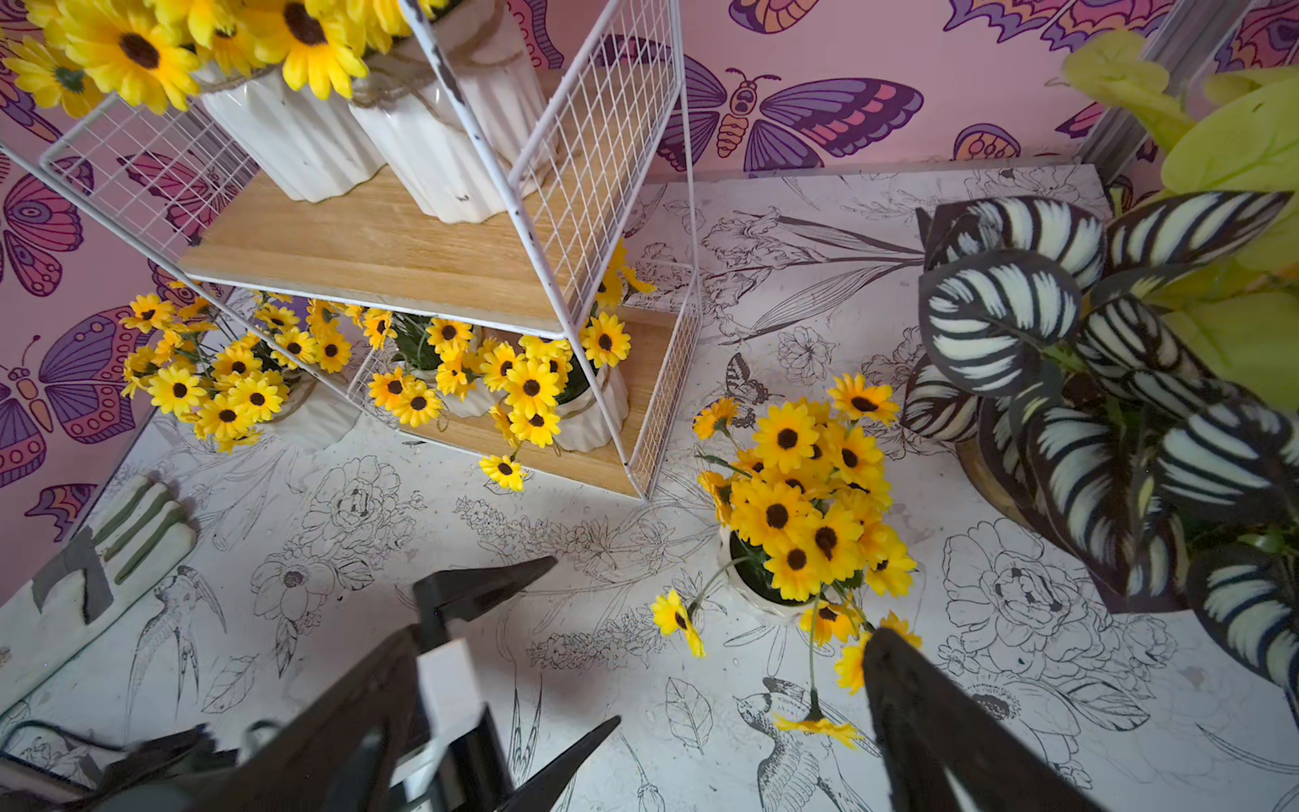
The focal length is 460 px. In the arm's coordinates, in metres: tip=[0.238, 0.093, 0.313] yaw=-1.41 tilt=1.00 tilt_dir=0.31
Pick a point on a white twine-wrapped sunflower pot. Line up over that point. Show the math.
White twine-wrapped sunflower pot: pixel (584, 430)
Spot straight below the gripper: (726, 675)
Gap right in the picture ≈ -0.106 m
Gap up in the picture ≈ 0.176 m
Picture right, in the arm's axes = (cos(yaw), sin(yaw)) = (cos(-1.41), sin(-1.41)) = (0.160, -0.987)
Picture up, in the arm's axes = (-sin(yaw), cos(yaw)) = (0.987, 0.160)
Move = gap right · picture right + gap up · picture up = -0.106 · (0.160, -0.987) + 0.176 · (0.987, 0.160) = (0.157, 0.133) m
Goal = tip + move = (0.238, 0.093) + (0.157, 0.133) = (0.395, 0.226) m
Distance to move = √(0.157² + 0.133²) = 0.206 m
Lined up already (within 0.02 m)? 0.206 ≥ 0.02, so no
